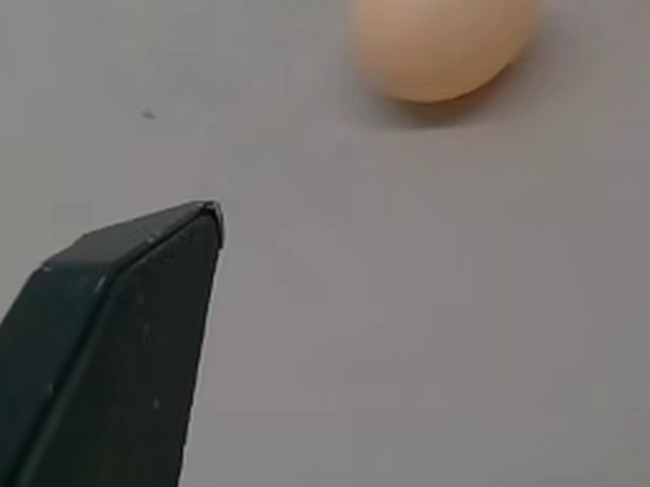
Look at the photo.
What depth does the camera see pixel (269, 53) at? About 24.9 cm.
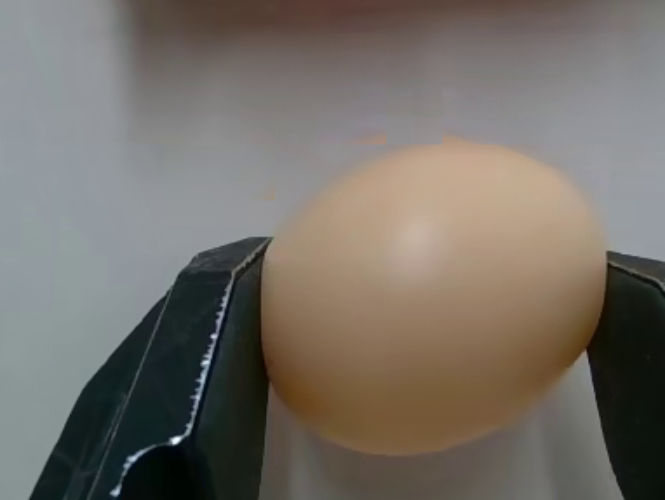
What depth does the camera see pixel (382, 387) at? About 8.0 cm.
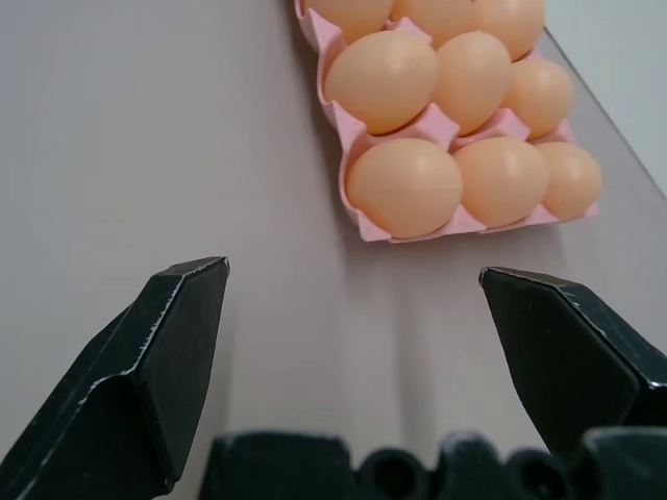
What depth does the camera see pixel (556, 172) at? About 18.5 cm.
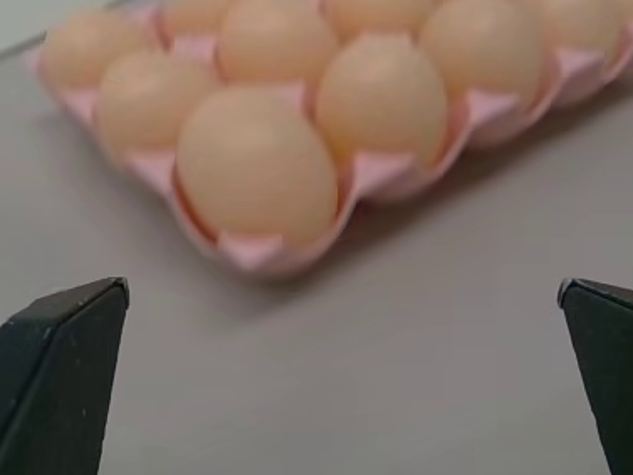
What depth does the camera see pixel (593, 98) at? About 26.5 cm.
